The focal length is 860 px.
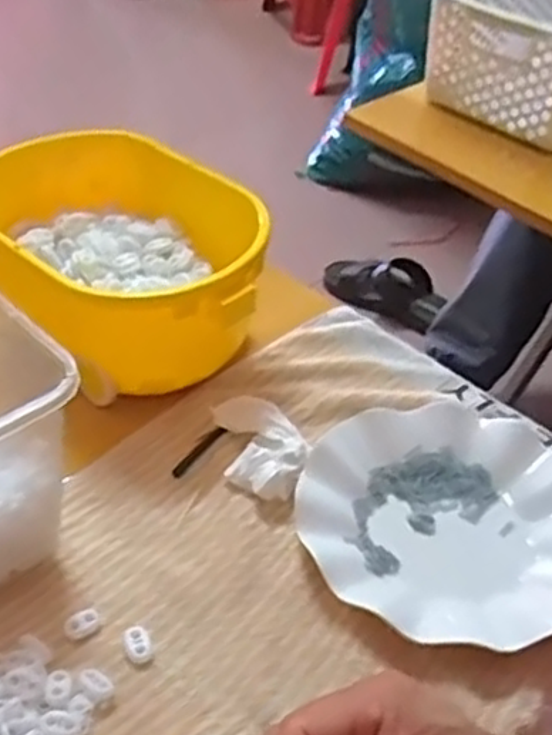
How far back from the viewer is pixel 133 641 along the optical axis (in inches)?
17.90

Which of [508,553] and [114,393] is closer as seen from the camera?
[508,553]

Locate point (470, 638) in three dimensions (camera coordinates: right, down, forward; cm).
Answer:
(10.7, 14.9, 47.0)

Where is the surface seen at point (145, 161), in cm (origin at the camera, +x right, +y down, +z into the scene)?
(-10.1, -15.5, 68.1)

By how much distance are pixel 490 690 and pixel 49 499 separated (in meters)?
0.26

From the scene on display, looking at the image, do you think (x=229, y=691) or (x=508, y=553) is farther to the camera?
(x=508, y=553)

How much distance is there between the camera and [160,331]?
1.836 ft

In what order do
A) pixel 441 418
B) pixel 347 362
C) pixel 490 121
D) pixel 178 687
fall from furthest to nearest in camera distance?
pixel 490 121
pixel 347 362
pixel 441 418
pixel 178 687

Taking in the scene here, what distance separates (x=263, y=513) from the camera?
0.54 metres

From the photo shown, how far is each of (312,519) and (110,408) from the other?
17.9cm

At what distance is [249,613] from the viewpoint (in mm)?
486

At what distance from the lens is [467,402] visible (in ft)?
2.06

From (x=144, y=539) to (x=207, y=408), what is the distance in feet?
0.37

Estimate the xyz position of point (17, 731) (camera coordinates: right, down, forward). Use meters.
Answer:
(-0.131, 0.185, 0.405)

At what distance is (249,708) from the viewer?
1.425 ft

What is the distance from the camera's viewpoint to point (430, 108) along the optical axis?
99.4 centimetres

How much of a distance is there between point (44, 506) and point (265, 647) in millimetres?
146

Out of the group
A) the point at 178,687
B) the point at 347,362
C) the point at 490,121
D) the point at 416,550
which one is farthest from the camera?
the point at 490,121

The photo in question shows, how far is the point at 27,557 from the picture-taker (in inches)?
17.88

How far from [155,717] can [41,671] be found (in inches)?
2.66

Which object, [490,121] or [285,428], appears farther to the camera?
[490,121]

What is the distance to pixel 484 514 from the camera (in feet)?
1.81

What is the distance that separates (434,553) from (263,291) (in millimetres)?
293
